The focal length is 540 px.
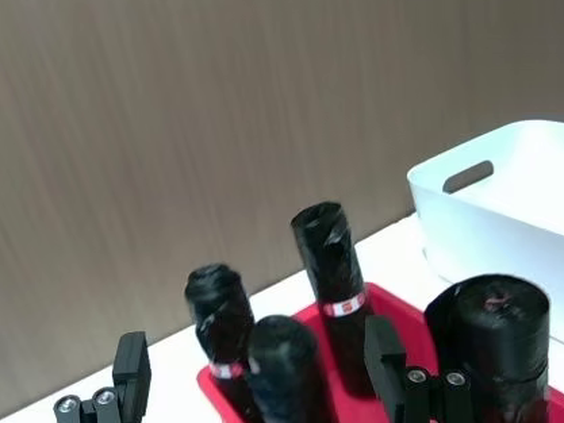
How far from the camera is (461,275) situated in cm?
55.3

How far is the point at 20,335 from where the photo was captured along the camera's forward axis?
0.506 metres

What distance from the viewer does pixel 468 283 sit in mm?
304

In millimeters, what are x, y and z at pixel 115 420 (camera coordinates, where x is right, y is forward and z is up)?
(-47, 151, -59)

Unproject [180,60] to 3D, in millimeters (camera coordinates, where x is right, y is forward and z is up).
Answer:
(-99, 507, 149)

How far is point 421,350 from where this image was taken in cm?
44.2

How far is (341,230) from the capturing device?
0.404 meters

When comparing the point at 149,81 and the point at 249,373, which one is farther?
the point at 149,81

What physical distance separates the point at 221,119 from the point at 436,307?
1.080 ft

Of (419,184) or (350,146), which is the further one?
(350,146)

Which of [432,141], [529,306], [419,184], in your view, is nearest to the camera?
[529,306]

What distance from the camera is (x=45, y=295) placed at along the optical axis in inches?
19.94

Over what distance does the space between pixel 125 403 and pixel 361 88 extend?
0.529 m

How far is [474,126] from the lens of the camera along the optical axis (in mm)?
738

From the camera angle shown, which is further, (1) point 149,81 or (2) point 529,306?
(1) point 149,81

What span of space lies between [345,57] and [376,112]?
83mm

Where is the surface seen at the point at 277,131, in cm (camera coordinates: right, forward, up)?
(-0.5, 58.7, 8.9)

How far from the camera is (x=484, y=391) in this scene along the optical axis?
29.1 centimetres

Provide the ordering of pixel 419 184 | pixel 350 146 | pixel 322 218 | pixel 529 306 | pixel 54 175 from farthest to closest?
1. pixel 350 146
2. pixel 419 184
3. pixel 54 175
4. pixel 322 218
5. pixel 529 306

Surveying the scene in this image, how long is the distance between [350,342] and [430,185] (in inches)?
8.92

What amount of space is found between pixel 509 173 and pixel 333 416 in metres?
0.429

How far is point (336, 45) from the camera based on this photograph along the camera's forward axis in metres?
0.591

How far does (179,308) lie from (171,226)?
9.7 centimetres
